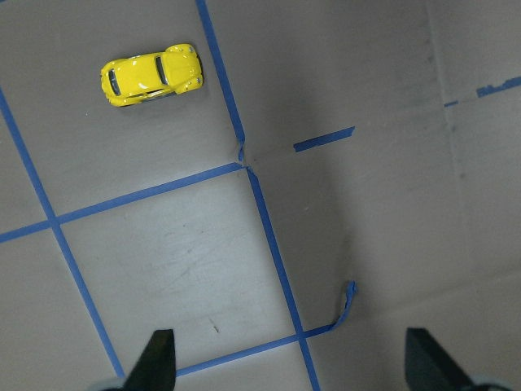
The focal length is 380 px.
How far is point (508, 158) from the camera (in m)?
0.462
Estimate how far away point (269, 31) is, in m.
0.415
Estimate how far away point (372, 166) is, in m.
0.455
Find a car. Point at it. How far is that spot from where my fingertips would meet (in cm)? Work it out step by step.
Where the fingertips would meet: pixel (291, 332), depth ≈ 16.0 cm
Car: pixel (133, 81), depth ≈ 38.7 cm
Forward = object depth - fingertip depth = 38.7 - 16.0 = 22.7 cm
Right of the fingertips ≈ -14.7 cm
Down from the fingertips ≈ -17.6 cm
Distance = sqrt(forward^2 + right^2 + down^2) = sqrt(22.7^2 + (-14.7)^2 + (-17.6)^2) = 32.3 cm
